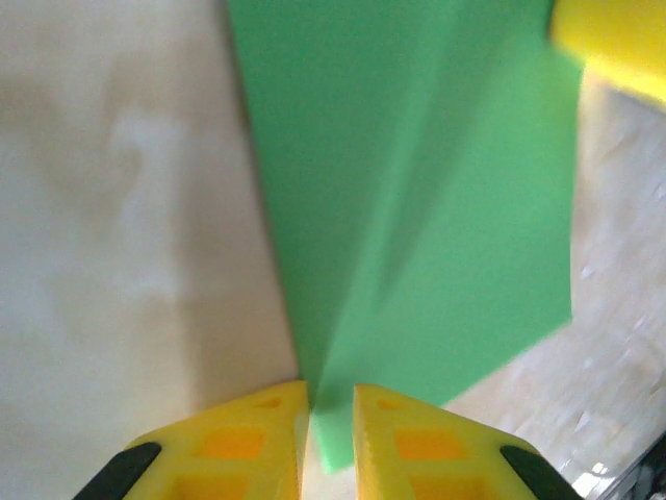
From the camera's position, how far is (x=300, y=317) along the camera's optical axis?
86 millimetres

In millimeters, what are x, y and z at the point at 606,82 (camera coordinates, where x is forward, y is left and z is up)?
(119, -82, 50)

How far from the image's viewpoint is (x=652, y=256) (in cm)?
18.3

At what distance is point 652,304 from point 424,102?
0.640ft

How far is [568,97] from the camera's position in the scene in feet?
0.363

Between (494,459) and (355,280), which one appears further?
(355,280)

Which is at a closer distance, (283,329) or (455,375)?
(283,329)

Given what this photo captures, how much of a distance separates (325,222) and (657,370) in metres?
0.272

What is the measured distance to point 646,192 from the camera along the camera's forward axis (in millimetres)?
157

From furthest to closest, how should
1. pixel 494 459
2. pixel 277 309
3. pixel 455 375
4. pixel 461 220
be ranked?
pixel 455 375, pixel 461 220, pixel 277 309, pixel 494 459

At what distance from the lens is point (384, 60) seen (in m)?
0.077

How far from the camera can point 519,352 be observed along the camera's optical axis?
0.470 feet

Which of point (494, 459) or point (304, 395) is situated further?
point (304, 395)

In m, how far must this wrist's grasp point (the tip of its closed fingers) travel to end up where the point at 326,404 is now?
0.006

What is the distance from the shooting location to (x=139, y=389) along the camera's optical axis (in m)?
0.072

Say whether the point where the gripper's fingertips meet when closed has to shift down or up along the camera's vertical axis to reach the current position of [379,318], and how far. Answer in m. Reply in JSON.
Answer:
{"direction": "up", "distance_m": 0.019}

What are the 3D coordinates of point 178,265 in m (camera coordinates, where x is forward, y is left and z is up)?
(0.069, 0.025, -0.002)

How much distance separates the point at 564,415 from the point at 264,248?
18.1 cm

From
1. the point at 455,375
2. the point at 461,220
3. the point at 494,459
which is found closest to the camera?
the point at 494,459

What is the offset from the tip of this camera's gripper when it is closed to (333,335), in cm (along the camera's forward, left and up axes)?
(-0.1, -0.1, 1.6)

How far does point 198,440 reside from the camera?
2.60 inches

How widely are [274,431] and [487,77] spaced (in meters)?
0.087

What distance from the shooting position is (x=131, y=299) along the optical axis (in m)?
0.066

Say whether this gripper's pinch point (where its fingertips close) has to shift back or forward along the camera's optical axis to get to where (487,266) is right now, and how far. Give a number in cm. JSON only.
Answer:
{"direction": "forward", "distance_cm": 2.2}

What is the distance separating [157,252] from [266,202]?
0.067 ft

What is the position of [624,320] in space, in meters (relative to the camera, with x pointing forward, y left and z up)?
(0.190, -0.140, -0.031)
